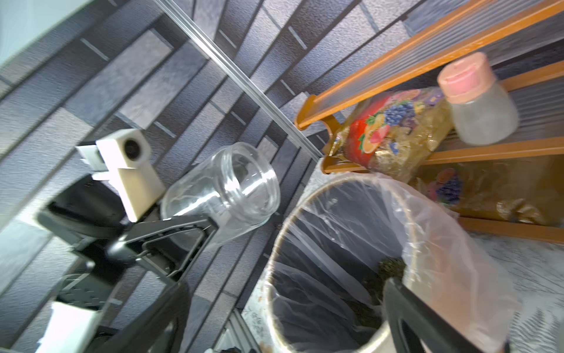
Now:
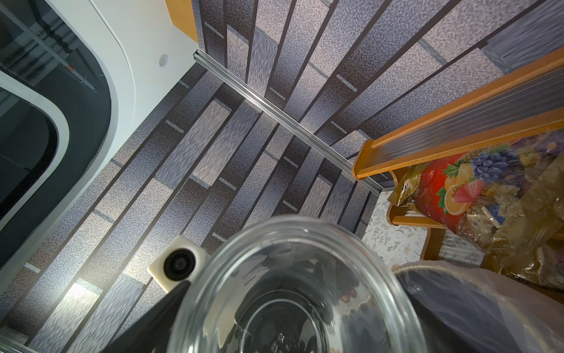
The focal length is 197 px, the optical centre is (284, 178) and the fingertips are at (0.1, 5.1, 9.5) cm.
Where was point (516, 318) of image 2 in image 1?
[389, 190]
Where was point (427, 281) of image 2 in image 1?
[342, 194]
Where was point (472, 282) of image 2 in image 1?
[368, 180]
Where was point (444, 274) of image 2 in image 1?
[353, 181]
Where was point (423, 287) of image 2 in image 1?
[338, 199]
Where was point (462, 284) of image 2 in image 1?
[363, 186]
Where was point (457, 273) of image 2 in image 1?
[361, 177]
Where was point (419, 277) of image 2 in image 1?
[336, 191]
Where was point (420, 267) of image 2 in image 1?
[338, 181]
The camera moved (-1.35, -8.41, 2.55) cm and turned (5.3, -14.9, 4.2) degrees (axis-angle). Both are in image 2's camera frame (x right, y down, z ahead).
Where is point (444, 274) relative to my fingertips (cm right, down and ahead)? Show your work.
Same point in image 1: (353, 181)
Lens distortion: small, but non-square pixels can throw off triangulation
Depth ≈ 23.1 cm
Right of the camera ≈ 18.8 cm
Down from the camera ≈ 10.5 cm
From the fingertips = (right, down, depth) - fingertips = (18.8, 10.5, 23.1) - (0.1, 5.1, 9.5) = (18.7, 5.4, 13.6) cm
If I closed now, would that point be between the fingertips? no
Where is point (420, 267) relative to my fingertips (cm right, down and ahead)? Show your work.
Same point in image 1: (338, 181)
Lens distortion: small, but non-square pixels can throw off triangulation
Depth ≈ 25.6 cm
Right of the camera ≈ 17.7 cm
Down from the camera ≈ 10.8 cm
From the fingertips = (right, down, depth) - fingertips = (17.7, 10.8, 25.6) - (0.1, 5.1, 9.5) = (17.6, 5.7, 16.1) cm
If I closed now, would that point be between the fingertips? no
